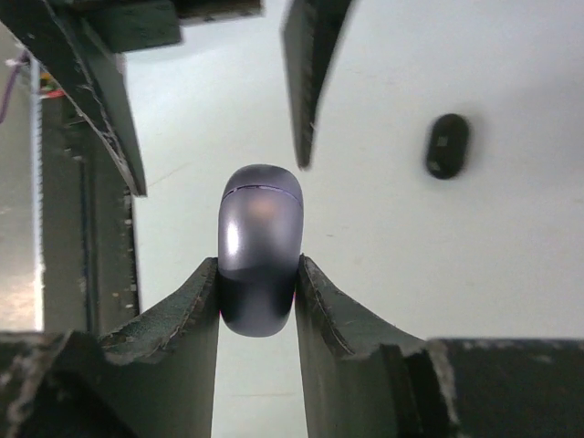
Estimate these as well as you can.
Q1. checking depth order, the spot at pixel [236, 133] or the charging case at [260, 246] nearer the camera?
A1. The charging case at [260, 246].

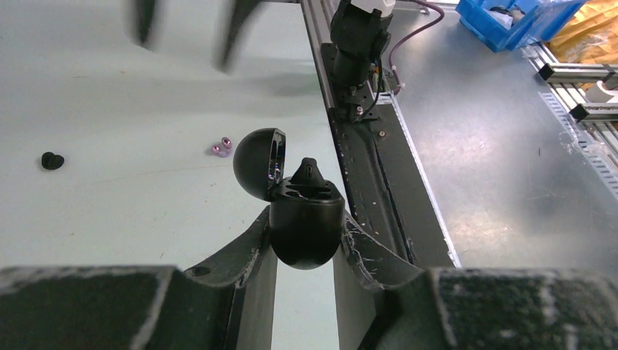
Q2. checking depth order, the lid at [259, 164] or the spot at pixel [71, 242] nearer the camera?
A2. The lid at [259, 164].

